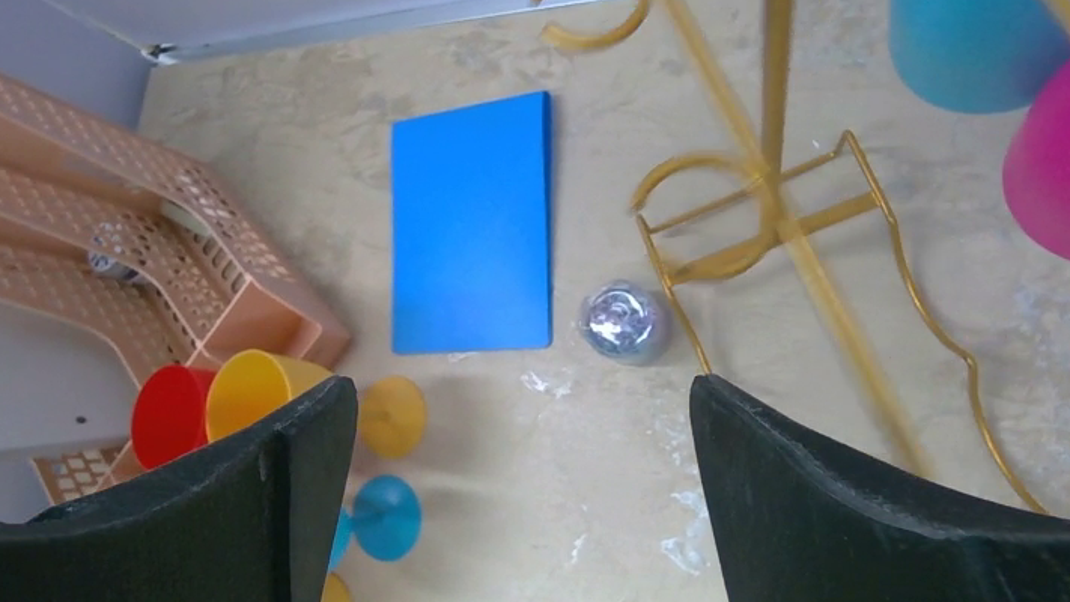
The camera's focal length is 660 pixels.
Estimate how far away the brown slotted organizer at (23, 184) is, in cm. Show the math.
Physical size ≈ 19.8 cm
Edges: (68, 320), (153, 142)
Apparent size = √((153 - 68)² + (320 - 142)²) = 197 px
Depth = focal length · physical size / apparent size = 660 · 19.8 / 197 = 66.3 cm
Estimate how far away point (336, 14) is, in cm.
71.1
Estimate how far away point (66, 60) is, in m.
0.80
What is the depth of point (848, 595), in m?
0.08
